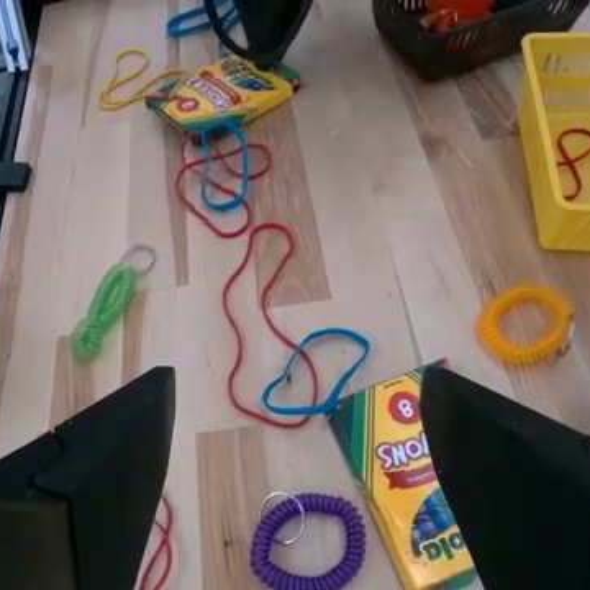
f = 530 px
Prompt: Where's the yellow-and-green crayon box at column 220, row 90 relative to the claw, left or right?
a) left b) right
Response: a) left

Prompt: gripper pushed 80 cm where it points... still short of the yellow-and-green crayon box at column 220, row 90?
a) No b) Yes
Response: a) No

